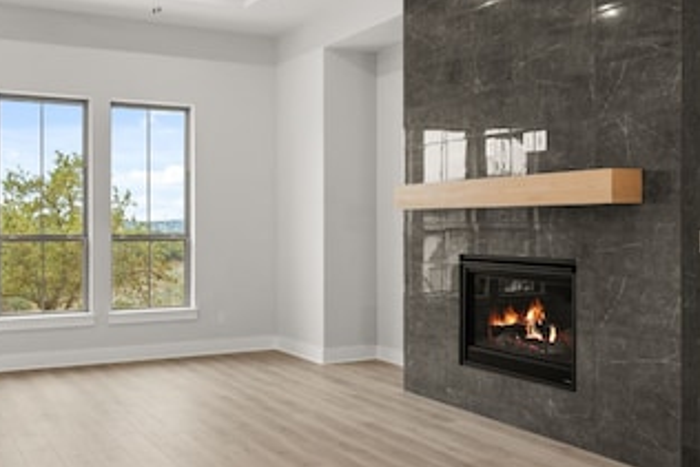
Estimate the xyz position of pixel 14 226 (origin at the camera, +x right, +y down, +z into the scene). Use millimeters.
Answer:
(-2815, -57, 5844)

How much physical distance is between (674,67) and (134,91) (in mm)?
4302

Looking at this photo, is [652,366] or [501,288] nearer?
[652,366]

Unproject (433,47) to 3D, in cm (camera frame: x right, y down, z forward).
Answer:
(53, -126, 521)

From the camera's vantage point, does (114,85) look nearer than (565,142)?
No

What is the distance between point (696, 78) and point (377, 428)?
2467 mm

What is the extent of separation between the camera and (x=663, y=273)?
12.7 ft

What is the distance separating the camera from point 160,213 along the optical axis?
6.64 meters

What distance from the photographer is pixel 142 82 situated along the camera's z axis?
6.44m

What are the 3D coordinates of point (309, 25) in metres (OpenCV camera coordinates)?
(-0.40, -1.89, 6.77)

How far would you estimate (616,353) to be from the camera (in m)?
4.08

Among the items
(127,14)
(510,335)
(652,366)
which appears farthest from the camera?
(127,14)

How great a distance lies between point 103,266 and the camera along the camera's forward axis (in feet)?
20.4

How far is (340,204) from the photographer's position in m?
6.64

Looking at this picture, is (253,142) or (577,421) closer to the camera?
(577,421)

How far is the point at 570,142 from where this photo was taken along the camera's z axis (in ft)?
14.0

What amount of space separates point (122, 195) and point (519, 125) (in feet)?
11.6

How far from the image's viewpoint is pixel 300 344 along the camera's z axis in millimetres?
6884

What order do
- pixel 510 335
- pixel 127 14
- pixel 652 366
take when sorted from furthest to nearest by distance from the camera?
pixel 127 14 > pixel 510 335 > pixel 652 366

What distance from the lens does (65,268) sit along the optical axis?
20.1 ft

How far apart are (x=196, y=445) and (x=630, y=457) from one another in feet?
7.22

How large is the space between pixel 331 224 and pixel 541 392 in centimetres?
264

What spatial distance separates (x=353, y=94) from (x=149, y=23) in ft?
6.36
